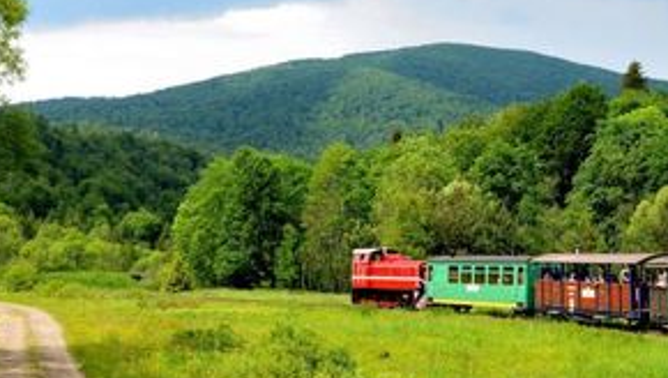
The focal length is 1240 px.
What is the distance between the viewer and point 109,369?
30914 mm

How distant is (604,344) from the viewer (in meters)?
35.3

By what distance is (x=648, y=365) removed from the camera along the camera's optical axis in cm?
2805

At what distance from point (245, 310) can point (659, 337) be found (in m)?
27.0

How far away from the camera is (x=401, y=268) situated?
64.2 metres

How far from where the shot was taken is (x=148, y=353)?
34722mm

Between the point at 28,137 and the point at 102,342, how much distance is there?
264 inches

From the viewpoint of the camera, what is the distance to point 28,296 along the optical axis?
7984cm

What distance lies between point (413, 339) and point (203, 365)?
381 inches

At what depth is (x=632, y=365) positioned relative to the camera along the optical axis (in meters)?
28.3

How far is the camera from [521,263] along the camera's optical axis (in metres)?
53.3

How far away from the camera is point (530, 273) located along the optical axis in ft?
173

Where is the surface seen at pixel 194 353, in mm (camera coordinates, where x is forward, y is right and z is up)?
(33768, -3730, -4451)

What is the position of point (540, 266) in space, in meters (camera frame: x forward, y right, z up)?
(52.51, 8.80, -3.29)

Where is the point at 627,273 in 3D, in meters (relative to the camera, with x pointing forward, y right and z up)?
(45.01, 10.80, -3.09)
